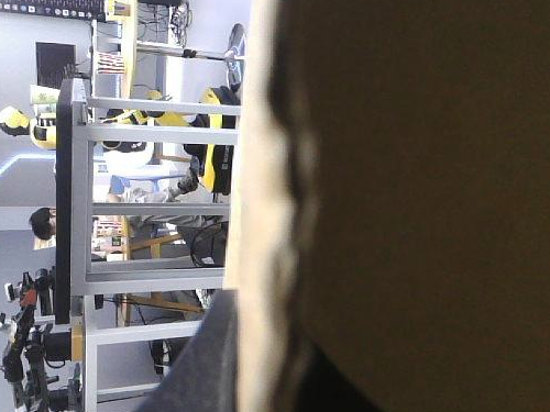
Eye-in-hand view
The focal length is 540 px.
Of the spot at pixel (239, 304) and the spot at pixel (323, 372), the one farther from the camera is the spot at pixel (239, 304).
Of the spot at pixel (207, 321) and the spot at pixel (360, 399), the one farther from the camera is the spot at pixel (207, 321).
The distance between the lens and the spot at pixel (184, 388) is 7.9cm.
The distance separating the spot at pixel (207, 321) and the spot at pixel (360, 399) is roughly 3.4cm.
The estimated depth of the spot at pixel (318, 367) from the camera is 8.5cm.
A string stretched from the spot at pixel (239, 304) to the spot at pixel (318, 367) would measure 2.7cm.
